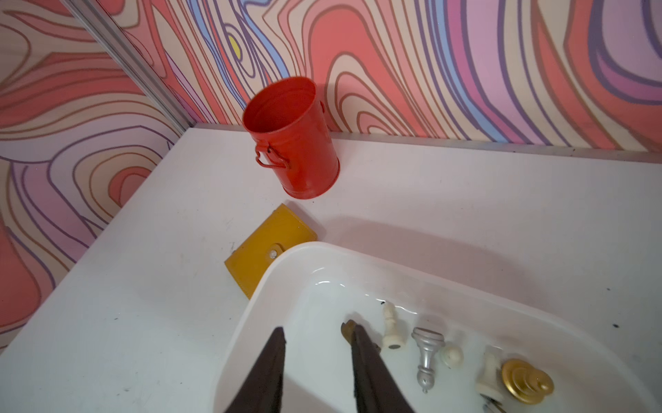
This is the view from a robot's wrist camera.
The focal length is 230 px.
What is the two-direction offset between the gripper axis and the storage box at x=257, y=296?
6.0 cm to the left / 8.3 cm down

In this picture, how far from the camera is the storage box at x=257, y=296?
22.1 cm

